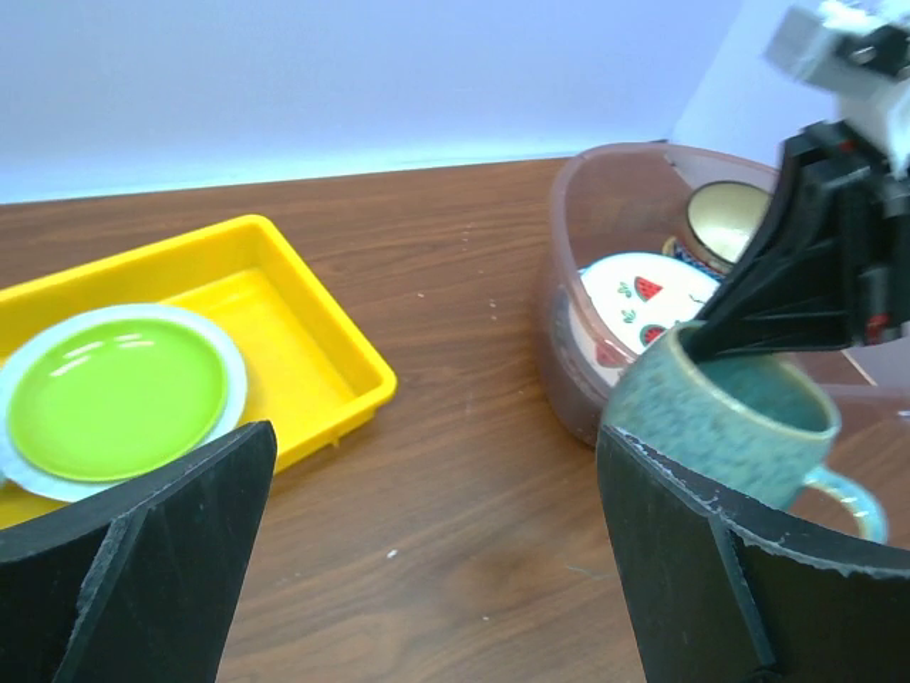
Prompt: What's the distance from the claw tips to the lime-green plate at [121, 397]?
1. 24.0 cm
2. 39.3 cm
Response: 2. 39.3 cm

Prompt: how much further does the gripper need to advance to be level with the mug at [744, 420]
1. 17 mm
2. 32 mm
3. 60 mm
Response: 3. 60 mm

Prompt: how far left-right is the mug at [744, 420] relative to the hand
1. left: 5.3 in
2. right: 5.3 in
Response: 2. right: 5.3 in

